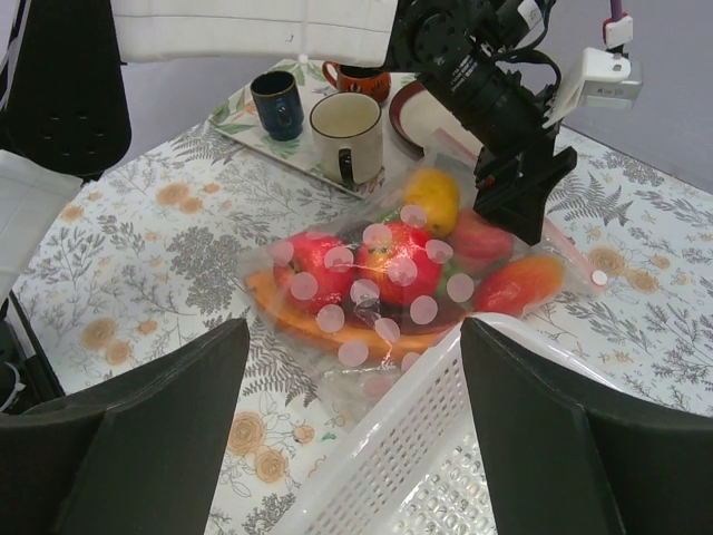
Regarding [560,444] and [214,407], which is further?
[214,407]

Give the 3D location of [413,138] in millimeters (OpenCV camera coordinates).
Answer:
(80, -188, 615)

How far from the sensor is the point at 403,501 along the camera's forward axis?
1.193ft

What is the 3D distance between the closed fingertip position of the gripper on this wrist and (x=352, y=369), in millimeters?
254

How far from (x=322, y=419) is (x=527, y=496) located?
33.7 cm

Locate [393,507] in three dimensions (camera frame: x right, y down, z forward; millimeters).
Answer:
(31, 195, 360)

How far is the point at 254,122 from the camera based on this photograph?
690 mm

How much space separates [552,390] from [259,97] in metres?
0.594

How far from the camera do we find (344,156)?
1.667ft

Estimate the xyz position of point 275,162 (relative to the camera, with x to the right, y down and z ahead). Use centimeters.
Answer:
(-11.8, -16.0, 63.4)

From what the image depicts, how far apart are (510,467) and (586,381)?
0.028 meters

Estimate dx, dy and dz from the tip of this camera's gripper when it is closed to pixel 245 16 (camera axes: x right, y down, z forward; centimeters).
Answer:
(-6.6, -17.5, 11.5)

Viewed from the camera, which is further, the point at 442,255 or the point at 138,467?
the point at 442,255

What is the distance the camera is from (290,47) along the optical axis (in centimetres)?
28.7

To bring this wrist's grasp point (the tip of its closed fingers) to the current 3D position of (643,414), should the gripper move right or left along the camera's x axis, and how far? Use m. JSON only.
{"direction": "right", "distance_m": 0.047}

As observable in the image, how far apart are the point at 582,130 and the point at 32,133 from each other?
65.2 centimetres

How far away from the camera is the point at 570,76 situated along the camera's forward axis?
1.183 feet

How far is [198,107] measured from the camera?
758 mm

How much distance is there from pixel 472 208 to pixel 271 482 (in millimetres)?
311

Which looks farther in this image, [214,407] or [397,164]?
[397,164]

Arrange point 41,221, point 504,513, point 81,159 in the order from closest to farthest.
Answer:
point 504,513 < point 81,159 < point 41,221

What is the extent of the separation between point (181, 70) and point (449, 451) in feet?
2.247

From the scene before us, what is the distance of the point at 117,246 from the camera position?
56.2cm

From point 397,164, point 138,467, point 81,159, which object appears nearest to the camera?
point 138,467

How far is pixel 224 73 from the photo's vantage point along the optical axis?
74.8 cm

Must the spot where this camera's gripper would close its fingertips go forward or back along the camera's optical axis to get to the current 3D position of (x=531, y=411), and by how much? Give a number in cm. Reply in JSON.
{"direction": "back", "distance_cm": 6.0}

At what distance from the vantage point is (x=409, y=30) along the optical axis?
31.5 cm
